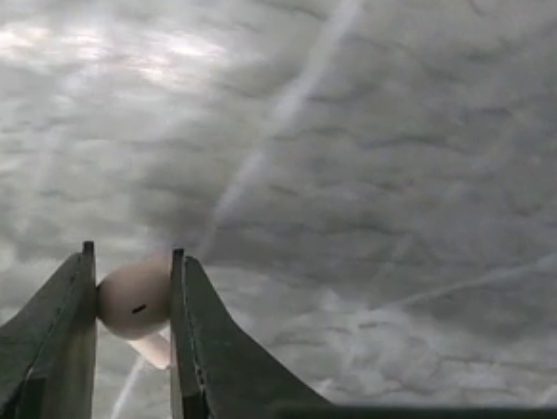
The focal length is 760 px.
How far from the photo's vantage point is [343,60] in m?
0.14

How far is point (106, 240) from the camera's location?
167 mm

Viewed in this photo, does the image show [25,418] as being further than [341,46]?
No

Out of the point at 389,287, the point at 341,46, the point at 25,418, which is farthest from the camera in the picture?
the point at 389,287

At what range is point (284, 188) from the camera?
0.15 metres

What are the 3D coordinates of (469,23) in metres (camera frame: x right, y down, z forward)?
(0.032, -0.031, 0.131)

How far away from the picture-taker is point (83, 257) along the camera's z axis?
0.453 ft

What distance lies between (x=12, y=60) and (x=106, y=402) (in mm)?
92

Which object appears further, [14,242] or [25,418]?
[14,242]

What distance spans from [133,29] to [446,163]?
2.51 inches

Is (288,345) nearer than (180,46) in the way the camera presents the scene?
No

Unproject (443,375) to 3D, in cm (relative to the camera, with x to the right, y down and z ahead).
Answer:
(3.4, 3.5, 16.6)

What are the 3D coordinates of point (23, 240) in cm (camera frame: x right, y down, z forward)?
(-6.0, 0.7, 17.3)

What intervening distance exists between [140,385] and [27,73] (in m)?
0.08

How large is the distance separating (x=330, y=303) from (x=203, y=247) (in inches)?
1.14

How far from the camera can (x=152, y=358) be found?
175 millimetres

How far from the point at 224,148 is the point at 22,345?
0.07 m

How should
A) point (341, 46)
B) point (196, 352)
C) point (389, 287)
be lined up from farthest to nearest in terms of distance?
point (389, 287) > point (341, 46) > point (196, 352)

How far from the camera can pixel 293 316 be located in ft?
0.55

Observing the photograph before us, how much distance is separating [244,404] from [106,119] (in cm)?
9.1

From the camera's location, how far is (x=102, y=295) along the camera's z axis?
0.508ft

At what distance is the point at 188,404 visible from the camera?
0.253ft

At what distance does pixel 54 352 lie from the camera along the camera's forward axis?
91 millimetres
